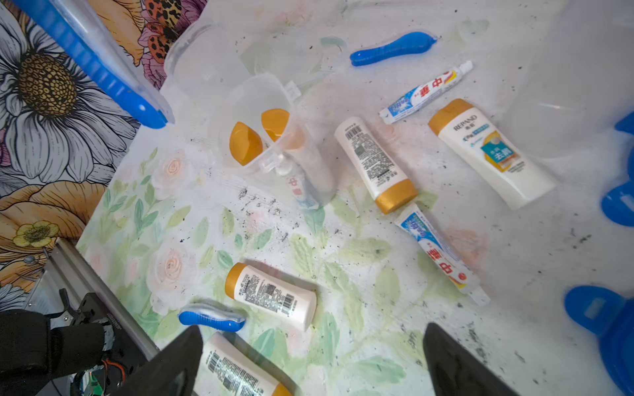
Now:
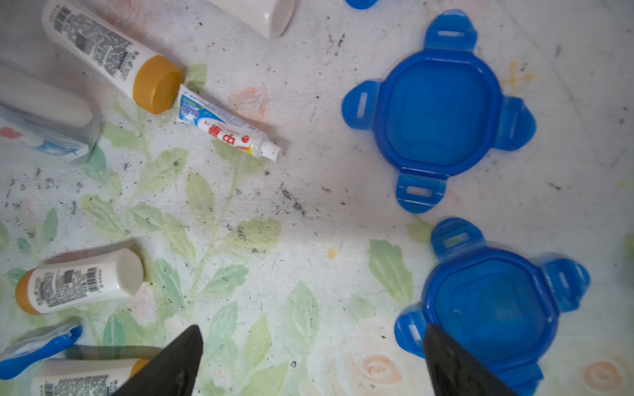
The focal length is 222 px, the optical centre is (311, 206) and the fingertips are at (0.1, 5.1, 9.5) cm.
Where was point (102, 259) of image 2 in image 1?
[298, 292]
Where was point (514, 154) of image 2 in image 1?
out of view
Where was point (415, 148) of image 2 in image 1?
out of view
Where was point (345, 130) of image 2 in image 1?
[563, 316]
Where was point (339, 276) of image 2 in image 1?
out of view
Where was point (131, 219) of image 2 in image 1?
[322, 270]
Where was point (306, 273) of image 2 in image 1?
out of view
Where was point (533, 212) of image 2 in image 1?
out of view
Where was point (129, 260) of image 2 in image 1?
[313, 303]
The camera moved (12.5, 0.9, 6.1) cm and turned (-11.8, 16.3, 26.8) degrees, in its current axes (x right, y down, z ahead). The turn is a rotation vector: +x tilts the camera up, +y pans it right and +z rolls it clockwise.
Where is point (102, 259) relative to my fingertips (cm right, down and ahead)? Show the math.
Match in image 1: (298, 292)
Lens distortion: small
Corrected for the turn = (298, 292) rotated by (11.8, -16.3, -26.8) degrees = (267, 257)
Shift in x = 267 − 102 = 165 px
Pixels from centre = 267 − 311 = -44 px
Depth = (focal length × move right − pixels from centre × move ahead) / shift = (222 × 12.5 − (-44) × 6.1) / 165 = (2775 − (-268.4)) / 165 = 3043.4 / 165 = 18.4 cm
Right of the camera ≈ -17.3 cm
Down from the camera ≈ 4.1 cm
From the fingertips = (right, down, depth) − fingertips = (-17.3, 4.1, 18.4) − (0.1, 5.1, 9.5) = (-17.4, -1.0, 8.9) cm
Between the fingers? no
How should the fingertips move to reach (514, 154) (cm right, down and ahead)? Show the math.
Match in image 1: out of view, so can't triangulate
Depth by eye ≈ 15.9 cm
Right of the camera ≈ 14.6 cm
Down from the camera ≈ -3.5 cm
From the fingertips = (right, down, depth) − fingertips = (14.6, -3.5, 15.9) − (0.1, 5.1, 9.5) = (14.5, -8.6, 6.4) cm
Between the fingers? no
